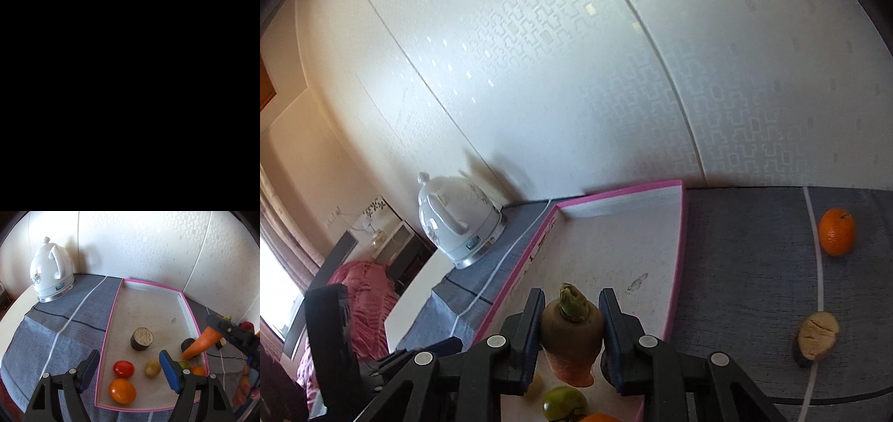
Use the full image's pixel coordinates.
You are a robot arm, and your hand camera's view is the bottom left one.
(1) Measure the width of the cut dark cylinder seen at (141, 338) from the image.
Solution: Approx. 33 mm.
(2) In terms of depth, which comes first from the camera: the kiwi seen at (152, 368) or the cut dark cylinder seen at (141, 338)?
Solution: The kiwi.
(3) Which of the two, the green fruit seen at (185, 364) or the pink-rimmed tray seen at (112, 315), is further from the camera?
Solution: The pink-rimmed tray.
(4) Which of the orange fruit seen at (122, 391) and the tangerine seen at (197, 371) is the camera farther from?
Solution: The tangerine.
